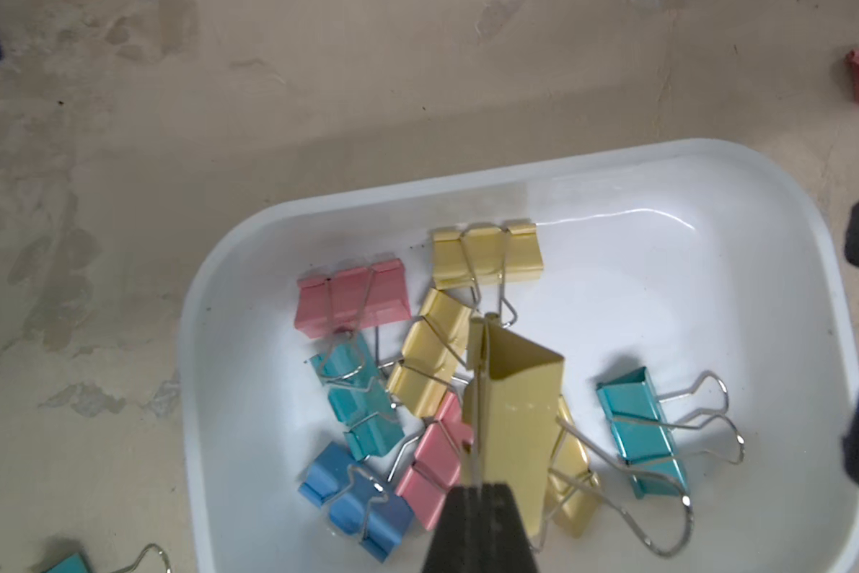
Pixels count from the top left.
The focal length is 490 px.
Operator: Is the yellow clip at (426,367) small enough across to fit a 1.3 centimeters opening? Write 1 for yes and 0 for no.
Robot: 0
Operator: Give me the depth of the yellow clip at (426,367). I need it in centimetres. Round it.
Robot: 22 centimeters
Operator: From the camera, how far is the shallow white plastic storage box at (690,280), in centimetres? Round it.
Robot: 23 centimeters
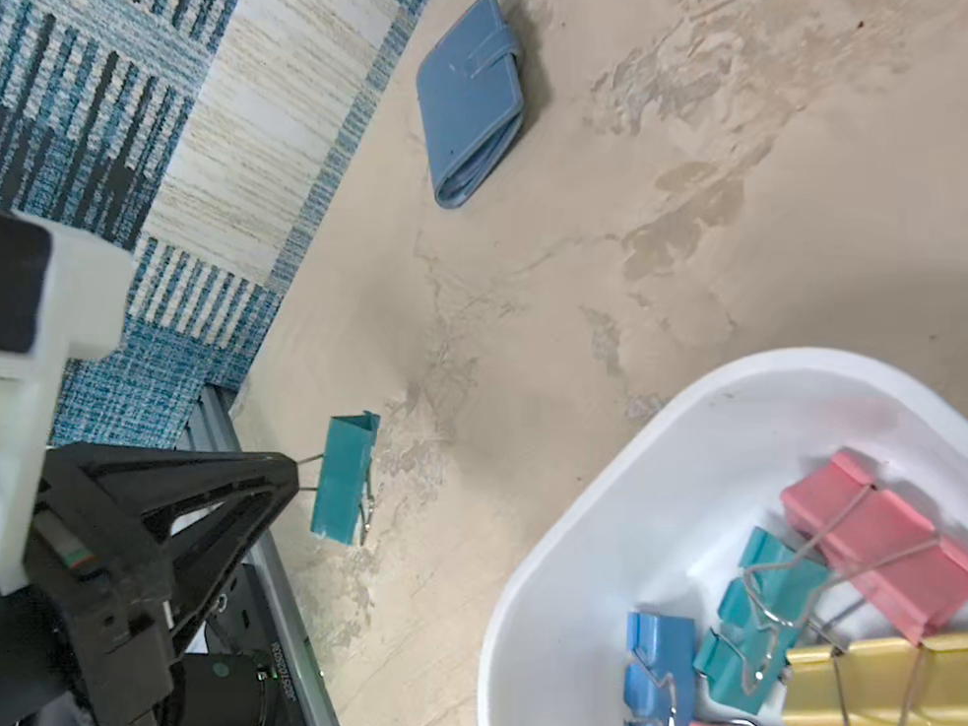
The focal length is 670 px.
Operator: Is the pink clip at (871,528) small enough across to fit a 5 centimeters opening? Write 1 for yes and 0 for no.
Robot: 1
Operator: Give me the depth of the pink clip at (871,528). I need it in centimetres. Round it.
Robot: 20 centimeters
Operator: From the camera, how far is the teal binder clip at (340,515), in centimetres? Round it.
Robot: 27 centimeters
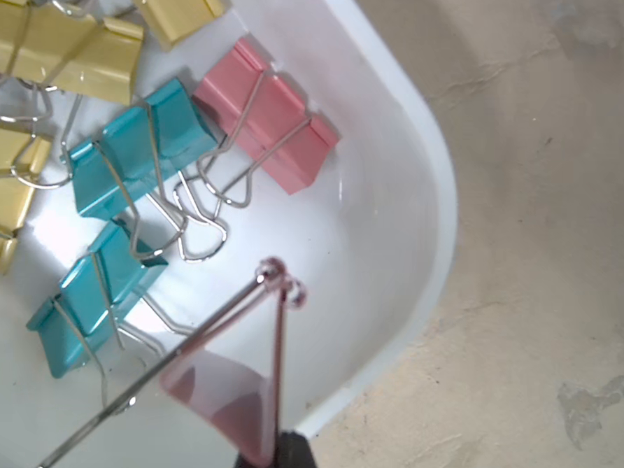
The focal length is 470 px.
Operator: Is the teal clip at (108,280) small enough across to fit a 3.6 centimeters opening? Write 1 for yes and 0 for no.
Robot: 1
Operator: Give me the depth of the teal clip at (108,280). I need it in centimetres. Round it.
Robot: 18 centimeters
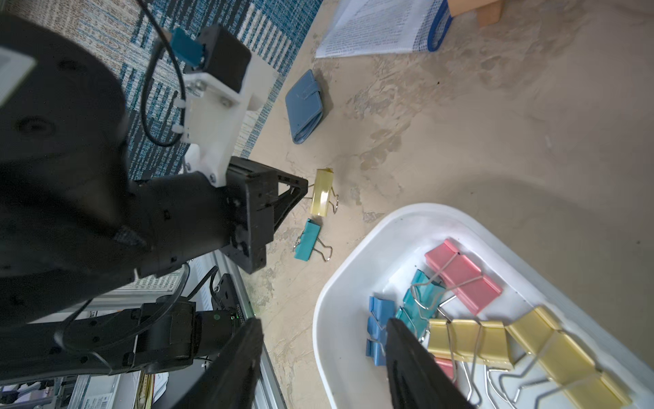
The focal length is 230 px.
Operator: Give me the depth of the teal binder clip at (307,239). I need it in centimetres. Round it.
Robot: 31 centimeters
